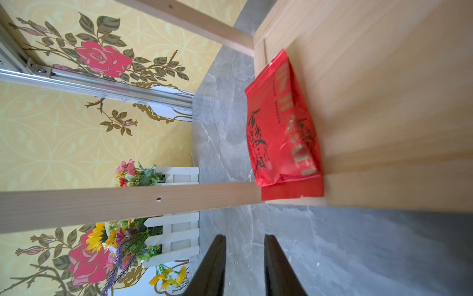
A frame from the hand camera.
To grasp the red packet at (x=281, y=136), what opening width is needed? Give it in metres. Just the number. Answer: 0.057
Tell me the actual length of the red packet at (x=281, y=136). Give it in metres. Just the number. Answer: 0.107
